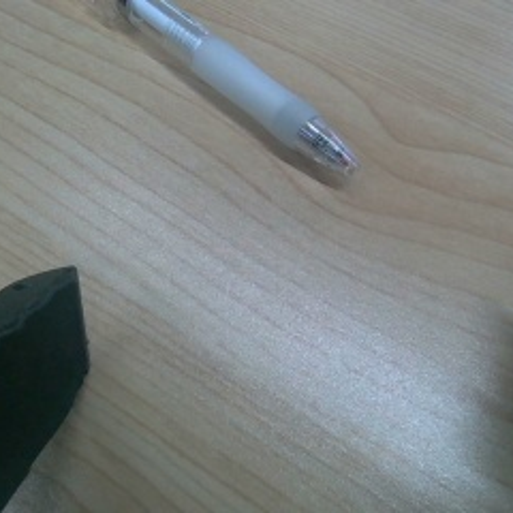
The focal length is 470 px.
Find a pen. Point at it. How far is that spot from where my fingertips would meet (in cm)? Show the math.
Where the fingertips would meet: pixel (307, 283), depth: about 11.2 cm
Pen: pixel (219, 65), depth: about 12.4 cm
Forward = object depth - fingertip depth = 12.4 - 11.2 = 1.2 cm
Right of the fingertips: about -2.3 cm
Down from the fingertips: about -5.8 cm
Straight-line distance = sqrt(forward^2 + right^2 + down^2) = sqrt(1.2^2 + (-2.3)^2 + (-5.8)^2) = 6.4 cm
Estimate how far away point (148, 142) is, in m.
0.12
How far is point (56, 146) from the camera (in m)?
0.12
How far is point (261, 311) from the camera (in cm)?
10.4
